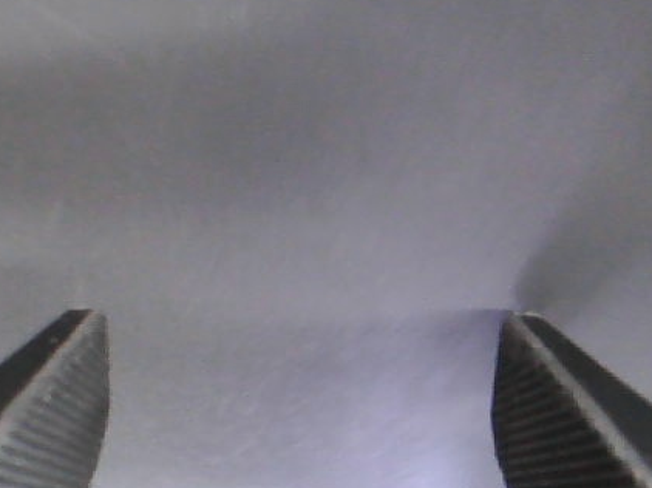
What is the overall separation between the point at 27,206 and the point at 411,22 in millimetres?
69

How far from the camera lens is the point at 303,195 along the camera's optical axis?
0.11 meters

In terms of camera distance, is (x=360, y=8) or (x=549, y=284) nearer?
(x=360, y=8)

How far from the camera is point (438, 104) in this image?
0.335ft

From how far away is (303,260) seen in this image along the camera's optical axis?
12.3 centimetres

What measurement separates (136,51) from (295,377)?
0.07m

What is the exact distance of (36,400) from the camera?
9.0 centimetres

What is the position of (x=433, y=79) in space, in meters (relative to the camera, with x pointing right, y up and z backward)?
(0.014, 0.022, -0.100)

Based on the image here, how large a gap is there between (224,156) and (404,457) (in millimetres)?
76

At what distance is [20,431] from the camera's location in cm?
8.6

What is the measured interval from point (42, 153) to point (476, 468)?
0.10m

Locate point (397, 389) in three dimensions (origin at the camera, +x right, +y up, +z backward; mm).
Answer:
(13, -26, -143)

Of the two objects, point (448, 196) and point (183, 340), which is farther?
point (183, 340)

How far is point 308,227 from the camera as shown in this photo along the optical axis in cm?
11.8

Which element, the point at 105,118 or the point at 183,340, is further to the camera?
the point at 183,340

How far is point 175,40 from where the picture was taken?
100 millimetres

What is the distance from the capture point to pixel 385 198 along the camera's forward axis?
0.11 meters

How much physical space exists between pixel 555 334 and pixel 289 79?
52 mm

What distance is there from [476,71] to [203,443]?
100 millimetres

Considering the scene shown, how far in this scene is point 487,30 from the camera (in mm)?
94

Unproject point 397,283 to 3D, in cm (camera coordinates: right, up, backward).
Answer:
(1.2, -0.6, -12.4)
